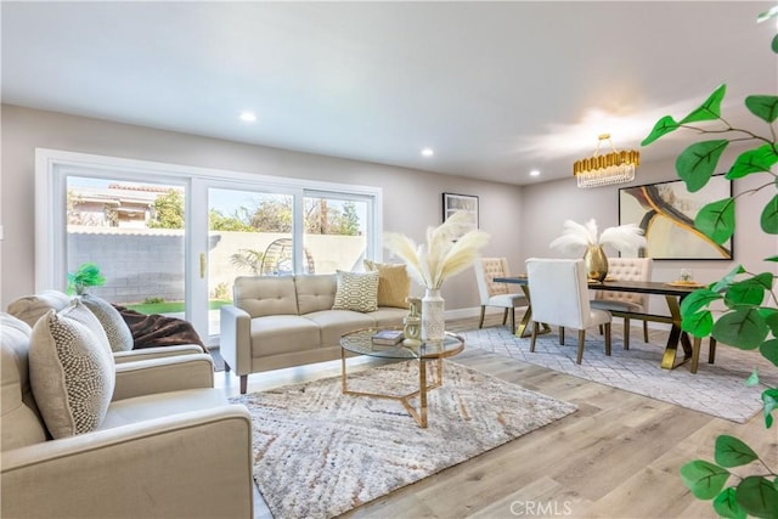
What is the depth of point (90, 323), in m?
1.524
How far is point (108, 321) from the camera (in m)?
1.973
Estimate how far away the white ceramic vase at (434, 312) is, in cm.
244.6
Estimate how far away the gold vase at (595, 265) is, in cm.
396.5
